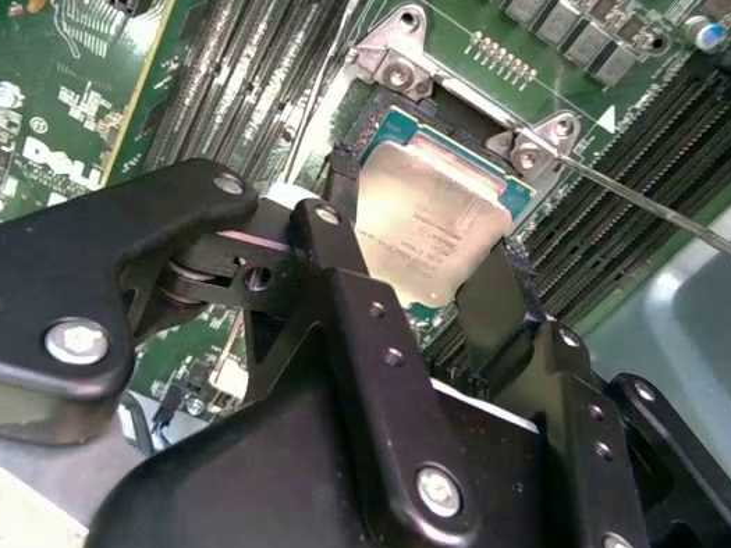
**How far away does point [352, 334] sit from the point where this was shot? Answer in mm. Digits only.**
78

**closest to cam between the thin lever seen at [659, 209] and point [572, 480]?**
point [572, 480]

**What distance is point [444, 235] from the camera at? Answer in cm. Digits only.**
14.7

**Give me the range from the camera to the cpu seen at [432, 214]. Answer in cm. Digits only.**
14.4

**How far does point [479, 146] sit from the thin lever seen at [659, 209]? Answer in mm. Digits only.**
57

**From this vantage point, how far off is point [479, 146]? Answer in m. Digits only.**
0.167

